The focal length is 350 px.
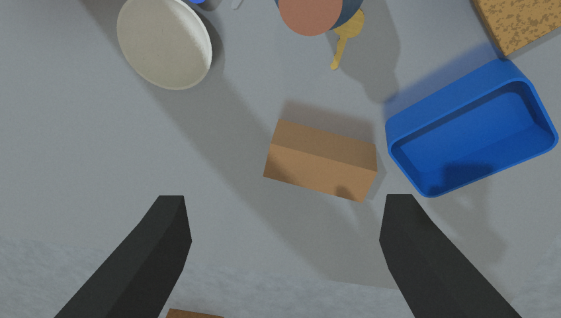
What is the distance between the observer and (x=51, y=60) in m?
0.401

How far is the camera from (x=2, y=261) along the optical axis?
207.6cm

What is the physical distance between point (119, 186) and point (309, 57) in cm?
33.7

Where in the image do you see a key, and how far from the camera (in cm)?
(346, 33), 32.6 cm

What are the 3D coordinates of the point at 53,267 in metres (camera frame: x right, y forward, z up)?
(-1.304, 2.024, -0.625)

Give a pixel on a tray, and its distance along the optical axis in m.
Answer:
[470,130], 0.364 m

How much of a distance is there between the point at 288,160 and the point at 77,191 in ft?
1.172

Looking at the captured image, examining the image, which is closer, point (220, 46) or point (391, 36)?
point (391, 36)

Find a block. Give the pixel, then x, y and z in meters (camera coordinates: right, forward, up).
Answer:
(321,161), at (0.042, 0.361, -0.002)

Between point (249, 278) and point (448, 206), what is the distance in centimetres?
148.2

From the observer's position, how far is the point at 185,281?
6.166 feet

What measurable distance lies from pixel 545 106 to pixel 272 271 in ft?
1.387

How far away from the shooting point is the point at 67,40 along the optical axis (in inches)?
15.05

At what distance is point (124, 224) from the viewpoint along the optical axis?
1.844 ft

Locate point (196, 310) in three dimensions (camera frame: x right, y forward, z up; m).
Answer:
(-0.484, 2.041, -0.875)

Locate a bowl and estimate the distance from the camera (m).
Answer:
(165, 42), 0.361 m

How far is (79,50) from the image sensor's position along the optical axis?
0.388 meters

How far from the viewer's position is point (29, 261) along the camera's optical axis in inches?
79.70

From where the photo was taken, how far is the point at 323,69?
354mm

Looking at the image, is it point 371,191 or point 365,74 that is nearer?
point 365,74

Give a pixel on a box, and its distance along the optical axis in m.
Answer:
(518, 20), 0.278 m

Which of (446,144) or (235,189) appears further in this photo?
(235,189)
